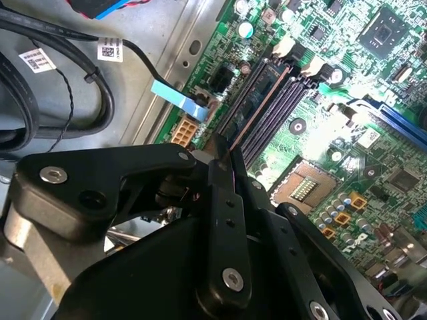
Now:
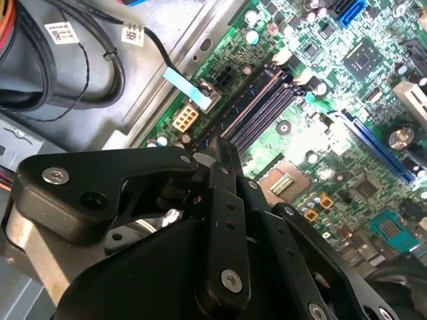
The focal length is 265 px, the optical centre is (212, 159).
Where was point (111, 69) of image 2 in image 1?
[97, 90]
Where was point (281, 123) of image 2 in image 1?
[293, 121]
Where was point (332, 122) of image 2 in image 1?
[354, 112]
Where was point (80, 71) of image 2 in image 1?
[65, 97]
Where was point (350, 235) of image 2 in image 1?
[391, 234]
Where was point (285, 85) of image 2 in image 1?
[293, 79]
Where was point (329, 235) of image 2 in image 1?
[366, 236]
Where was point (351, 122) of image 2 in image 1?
[378, 109]
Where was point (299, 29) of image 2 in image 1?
[301, 11]
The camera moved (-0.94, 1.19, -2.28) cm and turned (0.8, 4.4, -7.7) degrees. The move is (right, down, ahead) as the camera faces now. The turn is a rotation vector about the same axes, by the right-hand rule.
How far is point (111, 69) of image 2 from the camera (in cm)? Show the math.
Same point in image 1: (97, 90)
Lens distortion: small
With the camera's turn undone = (97, 90) rotated by (-0.8, -4.4, 7.7) degrees = (83, 75)
Disparity in x = 83 - 111 = -28 px
Pixels from centre = 83 - 212 = -129 px
Depth = (focal length * move right - pixels from centre * move ahead) / disparity = (265 * (-0.94) - (-129) * (-2.28)) / (-28) = (-249.1 - 294.12) / (-28) = -543.22 / (-28) = 19.4 cm
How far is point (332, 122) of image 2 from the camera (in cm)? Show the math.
Same point in image 1: (354, 112)
Lens distortion: small
With the camera's turn undone = (354, 112) rotated by (-0.8, -4.4, 7.7) degrees = (333, 135)
Disparity in y = 135 - 122 = 13 px
Pixels from centre = 135 - 159 = -24 px
Depth = (focal length * move down - pixels from centre * move ahead) / disparity = (265 * 1.19 - (-24) * (-2.28)) / 13 = (315.35 - 54.72) / 13 = 260.63 / 13 = 20.0 cm
